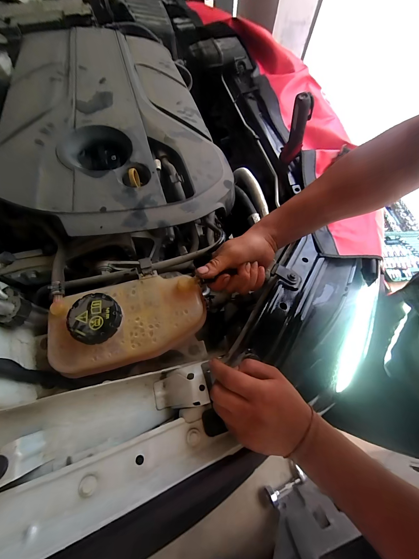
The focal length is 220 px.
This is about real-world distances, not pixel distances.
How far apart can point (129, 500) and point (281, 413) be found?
0.19 m

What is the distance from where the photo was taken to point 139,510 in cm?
23.8

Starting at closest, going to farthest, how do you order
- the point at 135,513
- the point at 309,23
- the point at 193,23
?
1. the point at 135,513
2. the point at 193,23
3. the point at 309,23

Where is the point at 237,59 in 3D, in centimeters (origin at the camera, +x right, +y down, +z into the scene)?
(9.1, -72.6, 72.7)

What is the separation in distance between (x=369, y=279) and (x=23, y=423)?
63.0cm

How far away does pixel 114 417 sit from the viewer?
0.997 feet

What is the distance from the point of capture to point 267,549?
0.88 metres

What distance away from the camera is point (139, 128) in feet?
1.42

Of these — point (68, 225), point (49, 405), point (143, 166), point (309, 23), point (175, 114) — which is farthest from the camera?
point (309, 23)

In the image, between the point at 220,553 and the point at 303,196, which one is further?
the point at 220,553

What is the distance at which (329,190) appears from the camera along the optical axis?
0.33m

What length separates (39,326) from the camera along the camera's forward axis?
0.37 metres

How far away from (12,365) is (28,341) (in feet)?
0.22

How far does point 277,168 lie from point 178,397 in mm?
586

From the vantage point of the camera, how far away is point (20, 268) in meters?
0.38

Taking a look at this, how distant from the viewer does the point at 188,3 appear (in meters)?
0.85

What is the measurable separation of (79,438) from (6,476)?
7.1 cm

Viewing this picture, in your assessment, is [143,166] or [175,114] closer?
[143,166]

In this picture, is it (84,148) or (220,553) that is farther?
(220,553)

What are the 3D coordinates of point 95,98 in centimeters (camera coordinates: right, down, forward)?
(-23.8, -37.6, 44.9)

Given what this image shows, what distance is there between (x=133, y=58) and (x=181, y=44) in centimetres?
36.9

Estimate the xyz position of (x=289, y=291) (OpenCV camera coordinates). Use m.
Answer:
(0.141, 0.022, 0.406)

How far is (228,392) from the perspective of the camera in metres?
0.26
